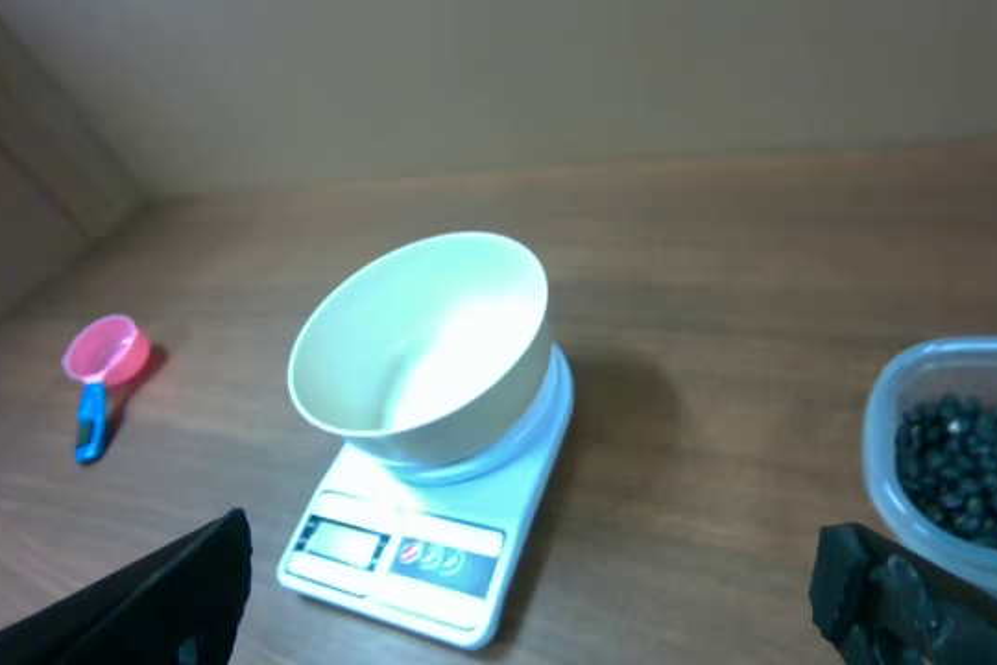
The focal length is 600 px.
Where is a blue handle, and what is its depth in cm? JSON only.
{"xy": [95, 403], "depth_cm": 55.3}
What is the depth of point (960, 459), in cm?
26.8
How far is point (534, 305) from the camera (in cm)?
37.3
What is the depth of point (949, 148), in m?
0.492
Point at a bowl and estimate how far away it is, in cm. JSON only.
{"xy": [423, 344], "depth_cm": 43.6}
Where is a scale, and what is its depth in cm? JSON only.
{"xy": [410, 534], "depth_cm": 35.8}
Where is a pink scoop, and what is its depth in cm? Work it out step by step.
Pixel: (108, 353)
Edge pixels: (81, 380), (136, 325)
Size in pixels = √((136 − 81)² + (380 − 325)²) = 78 px
Physical size ≈ 7.4 cm
Depth = focal length × physical size / size in pixels = 600 × 7.4 / 78 = 56.9 cm
